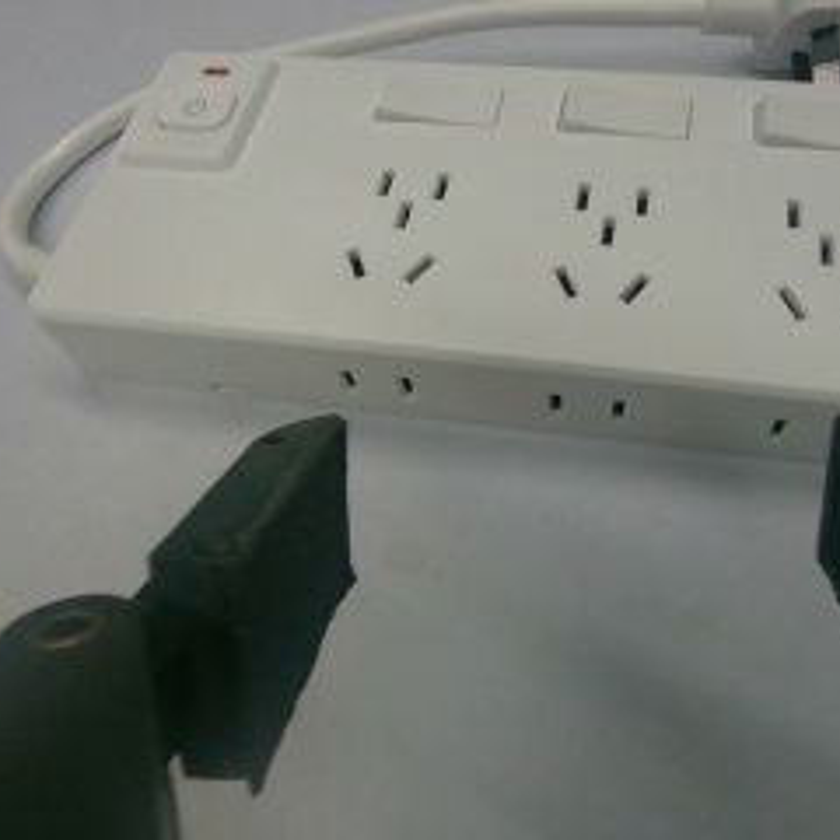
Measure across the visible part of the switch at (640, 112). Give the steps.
Real size ≈ 2.9 cm
Edge pixels: (565, 107), (691, 116)
Size in pixels = √((691 − 565)² + (116 − 107)²) = 126 px
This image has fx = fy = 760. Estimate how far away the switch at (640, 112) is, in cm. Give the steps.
Depth = focal length × real size / size in pixels = 760 × 2.9 / 126 = 17.5 cm
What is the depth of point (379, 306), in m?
0.155
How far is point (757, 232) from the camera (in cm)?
15.7
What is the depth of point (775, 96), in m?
0.172
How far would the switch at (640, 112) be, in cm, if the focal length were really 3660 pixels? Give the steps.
Depth = focal length × real size / size in pixels = 3660 × 2.9 / 126 = 84.2 cm
